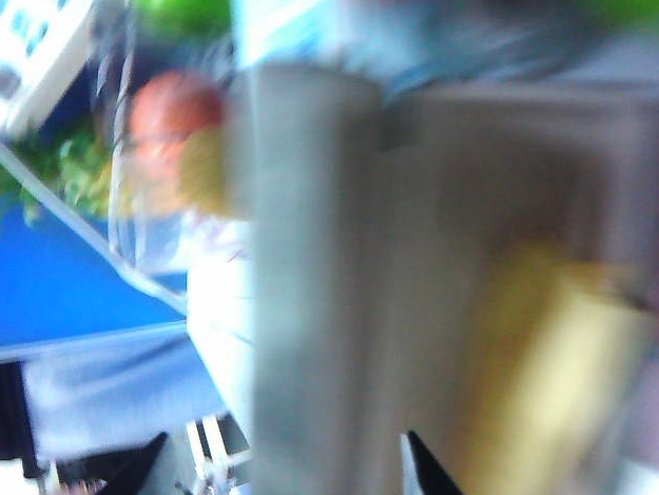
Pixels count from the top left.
> distance from camera to pixel (x=602, y=109) in millimeters? Number only.
130
> closest to cam between pixel (x=643, y=171) and pixel (x=173, y=71)?
pixel (x=643, y=171)
> How much distance separates the camera from pixel (x=429, y=57) in millimeters? Number only.
155
> Which is nearest the camera out of pixel (x=25, y=99) and pixel (x=94, y=334)?
pixel (x=25, y=99)
> Can you tell how far pixel (x=619, y=264) is from the camera in millimeters? Number only.
130
